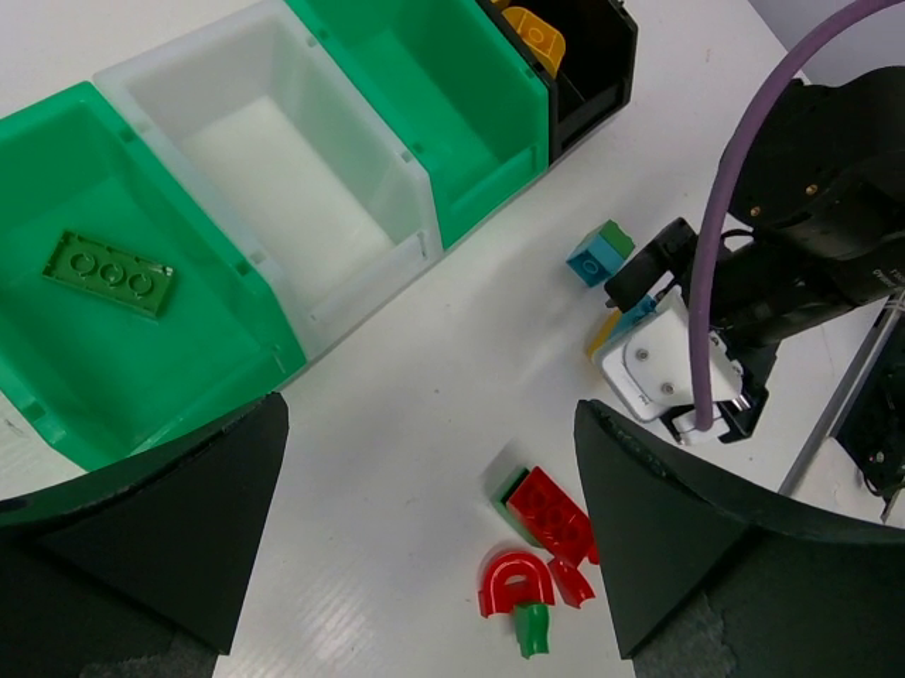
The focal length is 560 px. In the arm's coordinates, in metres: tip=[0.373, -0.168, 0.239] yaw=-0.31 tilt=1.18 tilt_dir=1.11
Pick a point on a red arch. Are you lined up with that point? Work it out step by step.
Red arch: at (512, 579)
Where the gripper would land if lowered vertically: (323, 457)
Gap right in the image ≈ 0.133 m
Gap up in the image ≈ -0.079 m
Image right, in the arm's axes = (cos(yaw), sin(yaw)) = (cos(-0.31), sin(-0.31)) = (0.952, -0.305)
Image up, in the arm's axes = (-sin(yaw), cos(yaw)) = (0.305, 0.952)
Move = gap right × image right + gap up × image up = 0.133 × (0.952, -0.305) + (-0.079) × (0.305, 0.952) = (0.103, -0.116) m
Goal = tip + move = (0.373, -0.168) + (0.103, -0.116) = (0.476, -0.284) m
Distance to move = √(0.103² + (-0.116)²) = 0.155 m
Lined up (within 0.02 m)? 0.155 ≥ 0.02, so no
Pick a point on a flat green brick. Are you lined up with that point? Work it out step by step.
Flat green brick: at (108, 273)
Where the gripper would land if lowered vertically: (323, 457)
Gap right in the image ≈ -0.136 m
Gap up in the image ≈ 0.101 m
Image right, in the arm's axes = (cos(yaw), sin(yaw)) = (cos(-0.31), sin(-0.31)) = (0.952, -0.305)
Image up, in the arm's axes = (-sin(yaw), cos(yaw)) = (0.305, 0.952)
Move = gap right × image right + gap up × image up = -0.136 × (0.952, -0.305) + 0.101 × (0.305, 0.952) = (-0.099, 0.138) m
Goal = tip + move = (0.373, -0.168) + (-0.099, 0.138) = (0.274, -0.030) m
Distance to move = √((-0.099)² + 0.138²) = 0.170 m
Lined up (within 0.02 m)? 0.170 ≥ 0.02, so no
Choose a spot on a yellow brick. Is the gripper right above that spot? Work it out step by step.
Yellow brick: at (538, 34)
Where the gripper would land if lowered vertically: (323, 457)
Gap right in the image ≈ 0.140 m
Gap up in the image ≈ 0.337 m
Image right, in the arm's axes = (cos(yaw), sin(yaw)) = (cos(-0.31), sin(-0.31)) = (0.952, -0.305)
Image up, in the arm's axes = (-sin(yaw), cos(yaw)) = (0.305, 0.952)
Move = gap right × image right + gap up × image up = 0.140 × (0.952, -0.305) + 0.337 × (0.305, 0.952) = (0.236, 0.278) m
Goal = tip + move = (0.373, -0.168) + (0.236, 0.278) = (0.609, 0.110) m
Distance to move = √(0.236² + 0.278²) = 0.365 m
Lined up (within 0.02 m)? 0.365 ≥ 0.02, so no
